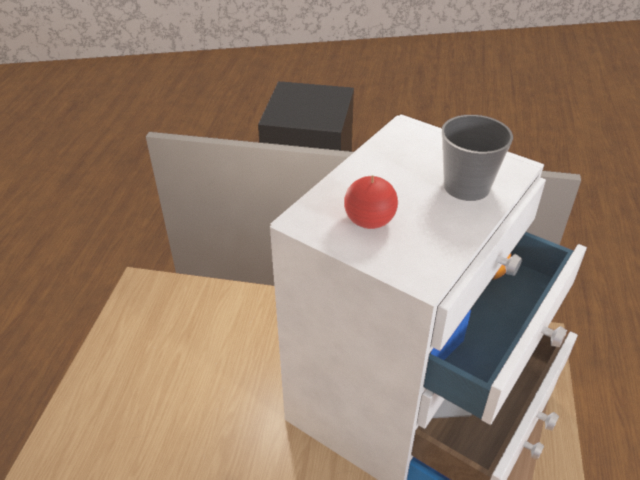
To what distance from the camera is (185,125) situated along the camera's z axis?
2994 millimetres

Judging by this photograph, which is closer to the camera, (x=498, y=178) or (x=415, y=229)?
(x=415, y=229)

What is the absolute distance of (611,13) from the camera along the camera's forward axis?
3793 millimetres

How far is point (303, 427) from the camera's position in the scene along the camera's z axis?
107.0 cm

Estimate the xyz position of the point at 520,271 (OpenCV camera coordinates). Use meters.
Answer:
(0.308, 0.048, 0.979)

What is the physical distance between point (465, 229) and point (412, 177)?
4.78 inches

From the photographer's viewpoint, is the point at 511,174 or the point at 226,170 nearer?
the point at 511,174

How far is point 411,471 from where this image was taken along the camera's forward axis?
97.0 centimetres

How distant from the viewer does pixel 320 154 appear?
1.37 meters

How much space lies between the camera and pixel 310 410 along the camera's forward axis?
1020mm

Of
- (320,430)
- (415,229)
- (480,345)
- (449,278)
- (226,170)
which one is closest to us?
(449,278)

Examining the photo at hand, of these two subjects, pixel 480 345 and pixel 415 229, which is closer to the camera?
pixel 415 229

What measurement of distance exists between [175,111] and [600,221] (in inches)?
77.48

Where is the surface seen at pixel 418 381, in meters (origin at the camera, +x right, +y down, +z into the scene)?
(0.123, 0.177, 0.798)

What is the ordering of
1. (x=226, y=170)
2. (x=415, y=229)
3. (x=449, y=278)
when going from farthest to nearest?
1. (x=226, y=170)
2. (x=415, y=229)
3. (x=449, y=278)

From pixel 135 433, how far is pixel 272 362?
267mm

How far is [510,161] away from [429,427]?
41.7 centimetres

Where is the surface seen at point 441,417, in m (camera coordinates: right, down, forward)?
(0.188, 0.275, 0.986)

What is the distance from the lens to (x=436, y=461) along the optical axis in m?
0.91

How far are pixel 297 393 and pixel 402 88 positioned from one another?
2491 mm

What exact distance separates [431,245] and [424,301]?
0.09 metres

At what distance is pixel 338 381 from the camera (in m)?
0.92

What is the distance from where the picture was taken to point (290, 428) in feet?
3.56
